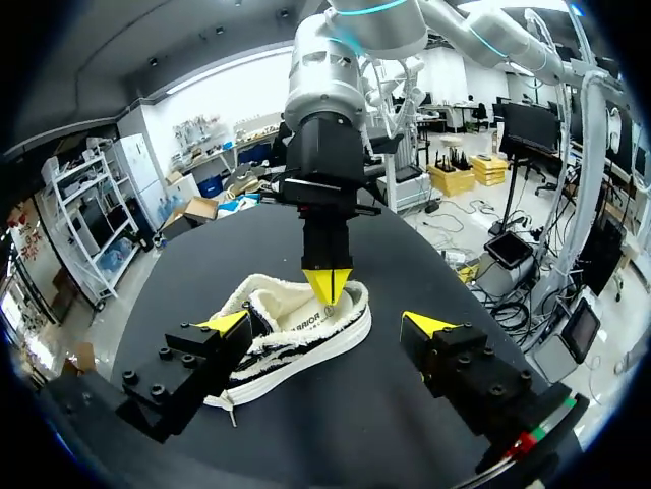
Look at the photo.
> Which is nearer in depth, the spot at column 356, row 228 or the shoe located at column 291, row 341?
The shoe located at column 291, row 341, it seems.
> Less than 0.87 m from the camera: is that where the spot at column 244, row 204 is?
No
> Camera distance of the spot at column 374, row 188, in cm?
193.6 cm or so.
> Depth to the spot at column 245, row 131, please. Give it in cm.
Maybe 398.4 cm.
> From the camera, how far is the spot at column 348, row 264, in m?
Estimated at 0.212 m.
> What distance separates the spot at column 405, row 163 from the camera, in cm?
Its depth is about 182.0 cm.
